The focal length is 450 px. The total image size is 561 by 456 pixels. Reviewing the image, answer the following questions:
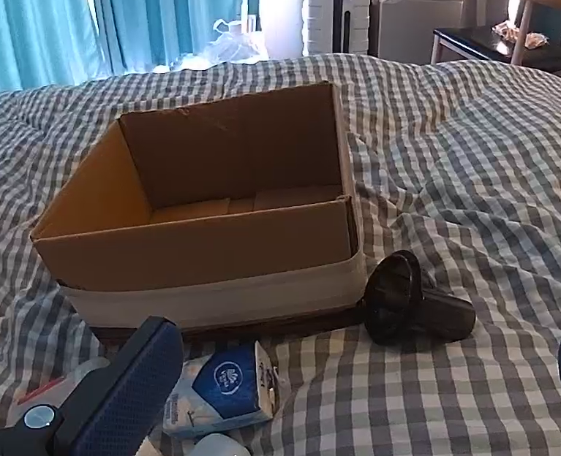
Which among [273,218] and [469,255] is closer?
[273,218]

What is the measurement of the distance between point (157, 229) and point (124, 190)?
7.04 inches

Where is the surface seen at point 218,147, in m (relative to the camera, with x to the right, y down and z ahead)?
(-0.062, -0.077, 0.432)

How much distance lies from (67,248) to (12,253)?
233 mm

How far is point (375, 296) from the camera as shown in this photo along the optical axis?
290mm

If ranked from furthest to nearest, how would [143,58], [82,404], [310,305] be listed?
1. [143,58]
2. [310,305]
3. [82,404]

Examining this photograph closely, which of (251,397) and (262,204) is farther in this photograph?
(262,204)

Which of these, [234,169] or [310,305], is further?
[234,169]

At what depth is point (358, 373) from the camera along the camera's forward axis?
0.825ft

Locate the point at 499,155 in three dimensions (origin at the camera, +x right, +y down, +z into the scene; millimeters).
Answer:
(229, -76, 431)

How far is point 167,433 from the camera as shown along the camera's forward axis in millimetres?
277

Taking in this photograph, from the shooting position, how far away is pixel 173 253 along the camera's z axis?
0.895 ft

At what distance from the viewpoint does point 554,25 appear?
203.0 cm

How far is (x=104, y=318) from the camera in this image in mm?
319

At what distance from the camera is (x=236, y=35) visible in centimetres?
171.1

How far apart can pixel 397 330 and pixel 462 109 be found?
43.9 centimetres

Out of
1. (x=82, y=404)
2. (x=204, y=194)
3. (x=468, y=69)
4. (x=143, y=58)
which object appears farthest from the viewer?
(x=143, y=58)

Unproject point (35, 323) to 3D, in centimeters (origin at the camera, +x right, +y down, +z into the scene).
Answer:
(-22.7, 8.8, 36.3)

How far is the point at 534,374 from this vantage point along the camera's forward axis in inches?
8.42

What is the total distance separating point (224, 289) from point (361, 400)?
0.111 meters

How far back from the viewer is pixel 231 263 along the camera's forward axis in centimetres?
27.5

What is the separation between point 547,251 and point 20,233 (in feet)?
1.738

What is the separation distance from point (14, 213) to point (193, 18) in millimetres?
2058
